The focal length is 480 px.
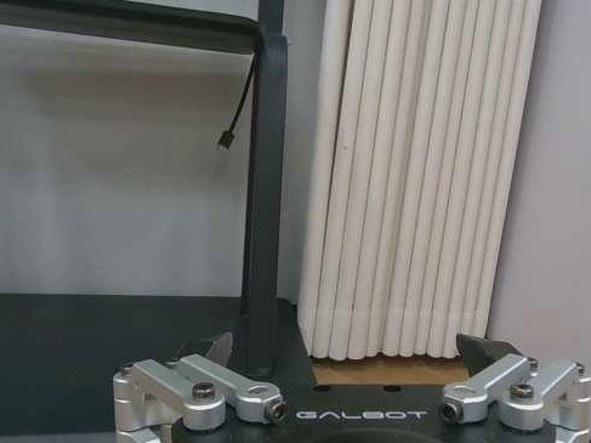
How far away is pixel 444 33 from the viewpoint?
784 millimetres

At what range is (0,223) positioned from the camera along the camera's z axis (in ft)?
3.050

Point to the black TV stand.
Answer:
(257, 158)

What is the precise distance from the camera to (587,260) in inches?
27.55

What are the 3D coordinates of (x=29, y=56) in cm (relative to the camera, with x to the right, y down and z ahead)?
(-46.6, -29.0, 86.3)

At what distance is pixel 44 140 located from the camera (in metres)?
0.900

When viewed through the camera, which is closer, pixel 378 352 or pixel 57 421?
pixel 57 421

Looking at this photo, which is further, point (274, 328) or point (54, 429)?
point (274, 328)

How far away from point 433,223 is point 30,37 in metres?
0.785

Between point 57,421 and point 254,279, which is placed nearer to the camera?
point 57,421

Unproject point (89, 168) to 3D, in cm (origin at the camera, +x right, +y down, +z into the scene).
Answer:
(-38.9, -10.1, 92.1)

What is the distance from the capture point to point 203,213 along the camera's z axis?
3.163ft

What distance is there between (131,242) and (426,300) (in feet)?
1.944

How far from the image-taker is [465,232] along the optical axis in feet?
2.864

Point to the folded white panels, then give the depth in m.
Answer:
[425, 146], 0.828 m

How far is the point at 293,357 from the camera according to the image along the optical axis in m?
0.774

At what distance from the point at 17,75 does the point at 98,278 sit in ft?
1.310

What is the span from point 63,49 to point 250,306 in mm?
573

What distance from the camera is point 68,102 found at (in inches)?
34.96
